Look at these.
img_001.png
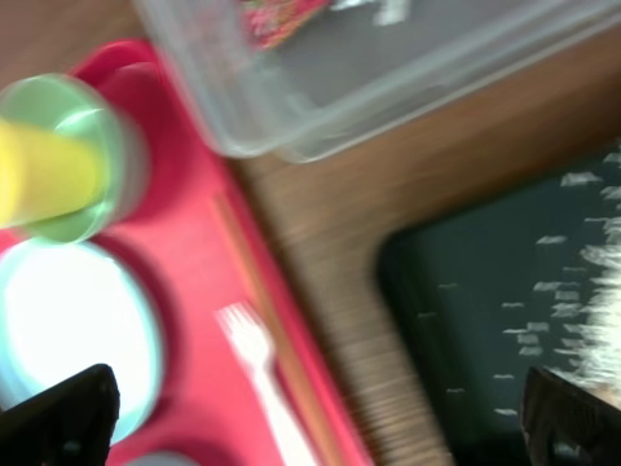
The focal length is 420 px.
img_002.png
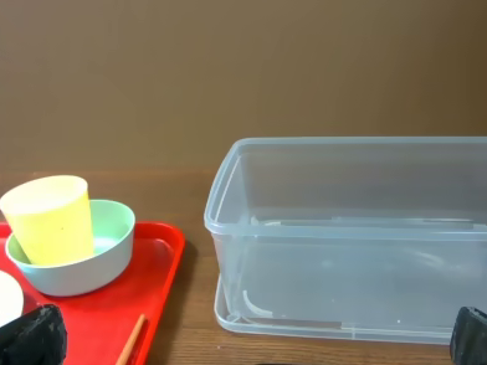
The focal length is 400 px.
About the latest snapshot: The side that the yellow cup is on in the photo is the left.
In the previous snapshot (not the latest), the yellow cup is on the left.
